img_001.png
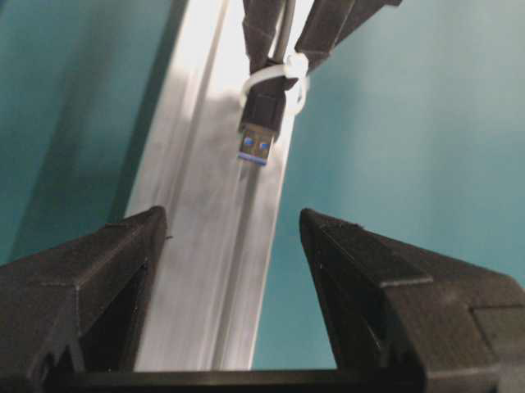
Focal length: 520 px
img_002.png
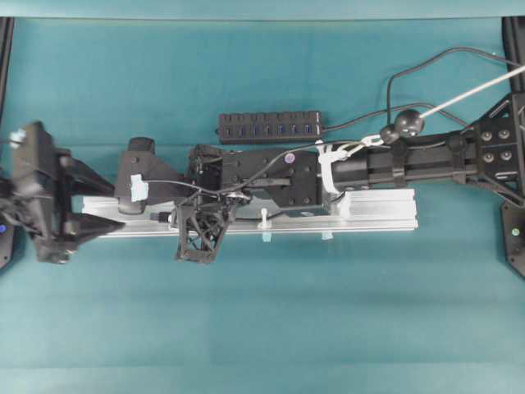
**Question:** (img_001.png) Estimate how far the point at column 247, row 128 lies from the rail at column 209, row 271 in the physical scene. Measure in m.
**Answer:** 0.059 m.

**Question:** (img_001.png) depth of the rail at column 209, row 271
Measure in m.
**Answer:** 0.209 m.

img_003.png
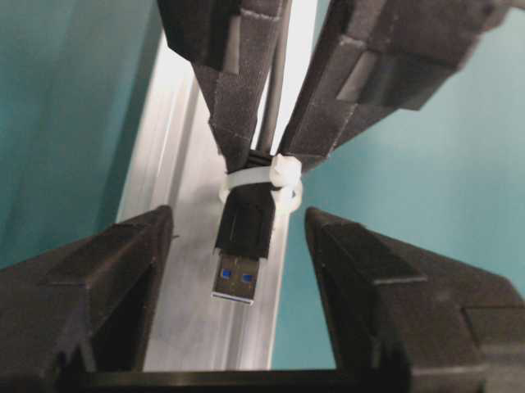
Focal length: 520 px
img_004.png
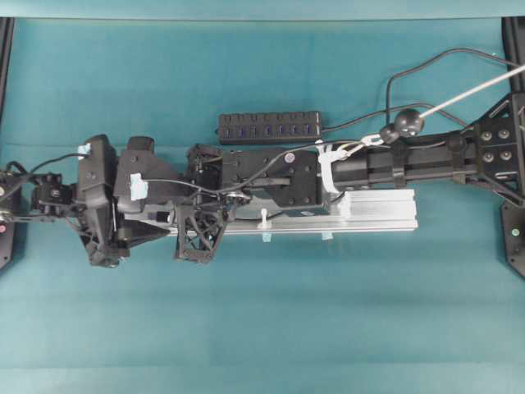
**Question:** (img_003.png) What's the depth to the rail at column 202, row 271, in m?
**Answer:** 0.186 m.

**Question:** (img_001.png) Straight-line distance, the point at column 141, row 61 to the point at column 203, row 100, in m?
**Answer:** 0.043 m.

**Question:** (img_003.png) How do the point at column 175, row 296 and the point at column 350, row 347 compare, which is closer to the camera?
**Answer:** The point at column 350, row 347.

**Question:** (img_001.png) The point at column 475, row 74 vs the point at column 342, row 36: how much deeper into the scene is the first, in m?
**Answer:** 0.109 m.

